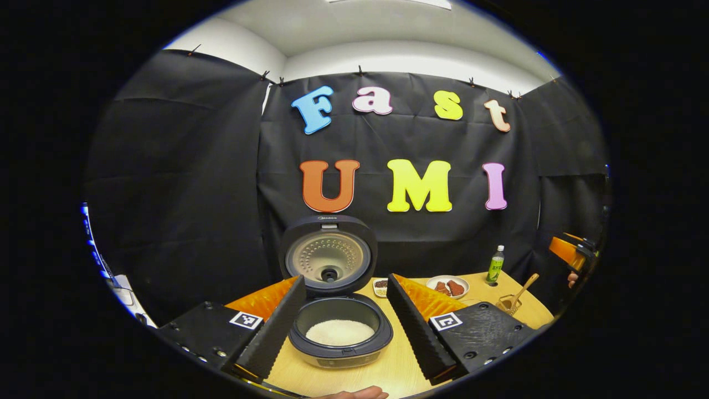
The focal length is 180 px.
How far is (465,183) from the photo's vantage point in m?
0.765

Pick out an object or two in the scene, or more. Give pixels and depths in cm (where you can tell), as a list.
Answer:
- white cap (501, 248): 51.3 cm
- pale wood-grain table (387, 368)
- silvery dotted inner lid (328, 256): 38.0 cm
- light tan wooden spoon (521, 287)
- dark grey round rice cooker (340, 332): 32.0 cm

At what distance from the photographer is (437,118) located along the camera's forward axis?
78.7 cm

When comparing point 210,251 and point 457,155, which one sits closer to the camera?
point 210,251

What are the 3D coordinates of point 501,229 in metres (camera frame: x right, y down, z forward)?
(0.797, 0.175, 0.691)

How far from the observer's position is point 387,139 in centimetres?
83.9

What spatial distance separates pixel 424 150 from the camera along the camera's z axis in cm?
81.5

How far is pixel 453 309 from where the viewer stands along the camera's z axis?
0.073 meters

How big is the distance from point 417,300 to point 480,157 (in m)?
0.964

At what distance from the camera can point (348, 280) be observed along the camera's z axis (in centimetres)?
39.2

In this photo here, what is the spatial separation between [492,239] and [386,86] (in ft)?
3.830

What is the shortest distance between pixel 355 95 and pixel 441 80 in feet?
1.912

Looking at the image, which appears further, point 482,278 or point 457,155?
point 457,155

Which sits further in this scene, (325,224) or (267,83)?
(267,83)

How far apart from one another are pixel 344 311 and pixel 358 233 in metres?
0.249

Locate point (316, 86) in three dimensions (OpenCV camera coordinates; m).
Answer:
(-0.232, -0.816, 0.876)

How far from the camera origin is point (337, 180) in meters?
0.860

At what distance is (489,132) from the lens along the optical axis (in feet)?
2.317
